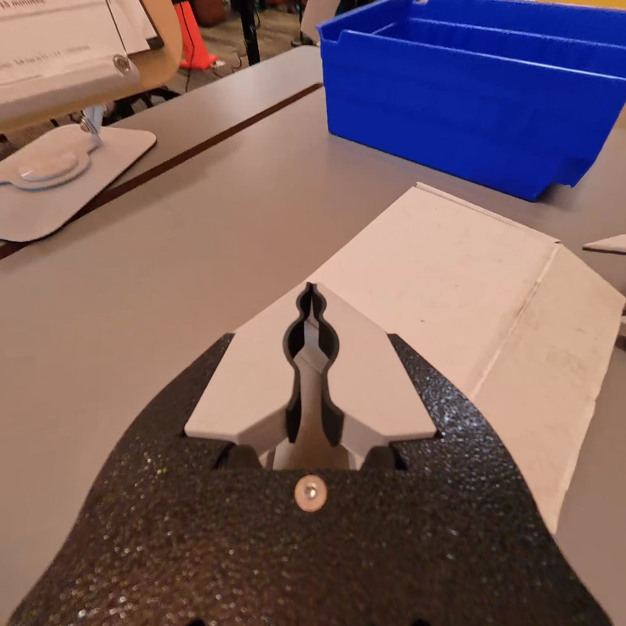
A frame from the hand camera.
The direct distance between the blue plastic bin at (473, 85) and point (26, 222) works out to 17.8 inches.
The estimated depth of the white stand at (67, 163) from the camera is 12.5 inches.
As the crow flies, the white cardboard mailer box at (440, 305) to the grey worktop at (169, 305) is 7.9 inches.
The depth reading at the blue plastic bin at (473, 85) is 9.1 inches.
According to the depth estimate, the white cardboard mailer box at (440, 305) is 5.7 inches from the camera.
